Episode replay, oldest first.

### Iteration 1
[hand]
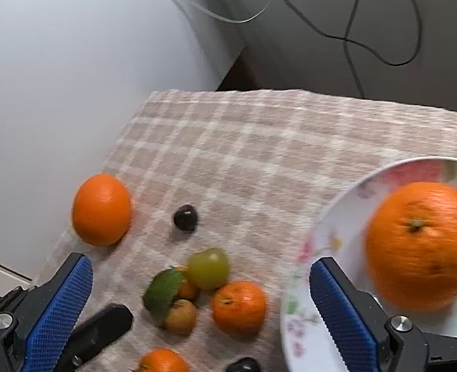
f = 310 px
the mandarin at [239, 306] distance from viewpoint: 188 millimetres
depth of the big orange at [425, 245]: 125 millimetres

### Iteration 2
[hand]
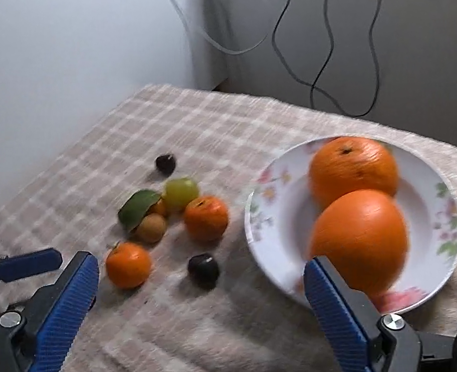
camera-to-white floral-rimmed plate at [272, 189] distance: 259 millimetres

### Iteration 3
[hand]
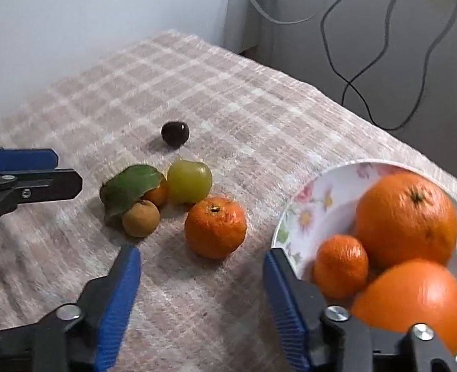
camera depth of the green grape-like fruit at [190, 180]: 216 millimetres

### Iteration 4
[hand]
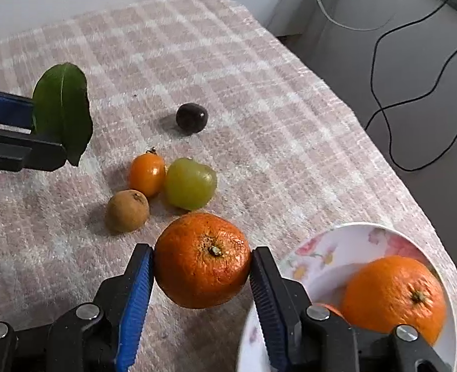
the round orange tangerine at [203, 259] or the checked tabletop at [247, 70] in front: The round orange tangerine
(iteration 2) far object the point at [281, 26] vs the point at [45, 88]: The point at [281, 26]
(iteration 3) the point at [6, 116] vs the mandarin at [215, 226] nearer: The mandarin at [215, 226]

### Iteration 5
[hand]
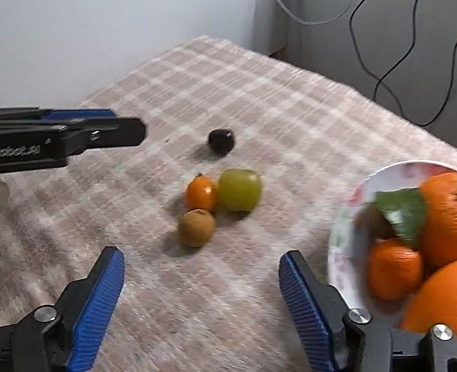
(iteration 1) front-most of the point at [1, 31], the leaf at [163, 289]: The leaf at [163, 289]
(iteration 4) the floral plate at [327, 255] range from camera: 182 millimetres
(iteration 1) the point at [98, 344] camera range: 128 millimetres
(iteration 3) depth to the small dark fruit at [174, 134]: 257 millimetres
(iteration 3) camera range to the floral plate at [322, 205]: 201 millimetres
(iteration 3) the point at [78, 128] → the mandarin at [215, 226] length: 186 millimetres
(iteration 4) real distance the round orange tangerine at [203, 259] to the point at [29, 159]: 96 millimetres
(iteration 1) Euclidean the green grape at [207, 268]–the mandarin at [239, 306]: 47 millimetres
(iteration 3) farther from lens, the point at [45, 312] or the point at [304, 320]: The point at [45, 312]
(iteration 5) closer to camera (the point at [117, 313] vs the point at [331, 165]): The point at [117, 313]
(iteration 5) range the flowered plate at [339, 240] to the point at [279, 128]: 142 millimetres
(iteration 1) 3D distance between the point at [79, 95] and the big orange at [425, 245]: 428 millimetres
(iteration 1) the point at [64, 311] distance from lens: 81 millimetres
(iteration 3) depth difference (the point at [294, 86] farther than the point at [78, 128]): 56 millimetres
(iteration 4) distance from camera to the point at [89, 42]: 257 millimetres
